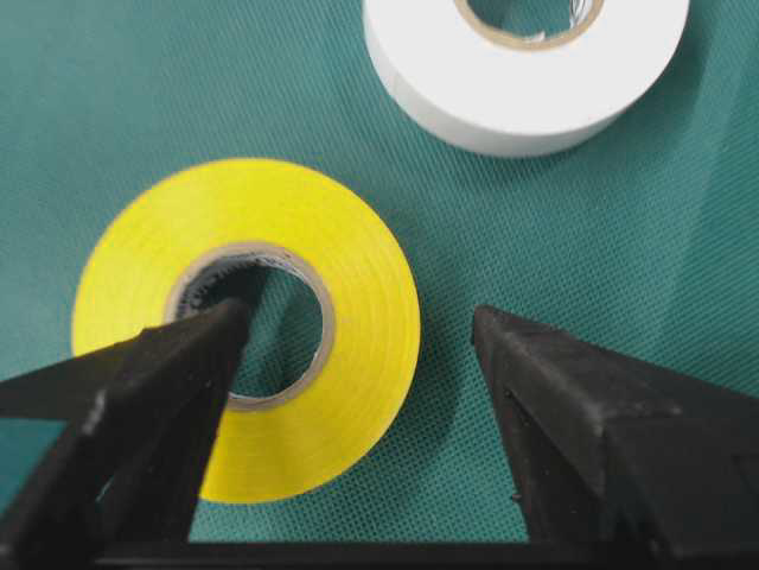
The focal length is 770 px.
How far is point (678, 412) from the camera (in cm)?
9.1
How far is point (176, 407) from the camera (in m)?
0.11
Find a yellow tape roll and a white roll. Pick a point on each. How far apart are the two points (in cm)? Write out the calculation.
Yellow tape roll: at (217, 216), depth ≈ 16.8 cm
White roll: at (499, 94), depth ≈ 17.3 cm
Difference in the image plane ≈ 6.8 cm
Depth difference = 17.3 − 16.8 = 0.5 cm
Total distance = √(difference in the image plane² + depth difference²) = √(6.8² + 0.5²) = 6.8 cm
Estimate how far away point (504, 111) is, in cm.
17.3
